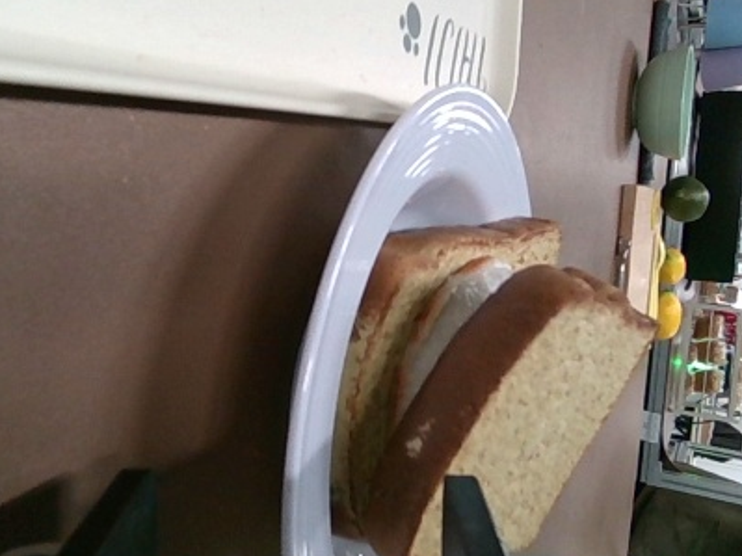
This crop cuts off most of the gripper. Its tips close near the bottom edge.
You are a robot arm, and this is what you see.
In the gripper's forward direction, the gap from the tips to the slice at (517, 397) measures 4.2 centimeters.
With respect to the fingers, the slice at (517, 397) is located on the right.
